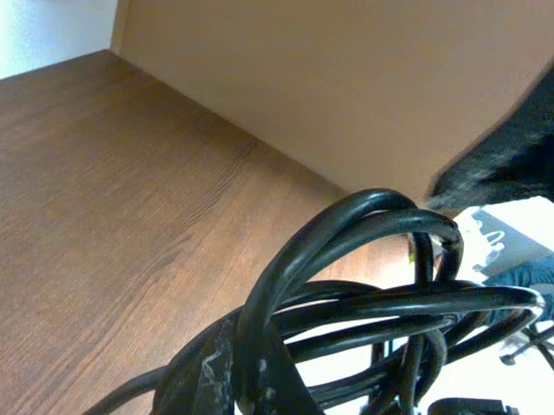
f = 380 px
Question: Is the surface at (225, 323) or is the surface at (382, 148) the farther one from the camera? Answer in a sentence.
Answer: Out of the surface at (225, 323) and the surface at (382, 148), the one further from the camera is the surface at (382, 148).

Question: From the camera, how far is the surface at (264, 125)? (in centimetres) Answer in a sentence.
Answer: From the viewpoint of this photo, the surface at (264, 125) is 83.5 centimeters away.

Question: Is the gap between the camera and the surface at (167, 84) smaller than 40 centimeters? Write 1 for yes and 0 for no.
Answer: 0

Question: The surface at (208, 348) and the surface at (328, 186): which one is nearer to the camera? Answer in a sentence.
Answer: Comparing how far the surface at (208, 348) and the surface at (328, 186) are from the camera, the nearer is the surface at (208, 348).

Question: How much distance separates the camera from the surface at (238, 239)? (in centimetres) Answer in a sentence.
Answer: Seen from the camera, the surface at (238, 239) lies at a depth of 59.1 centimeters.

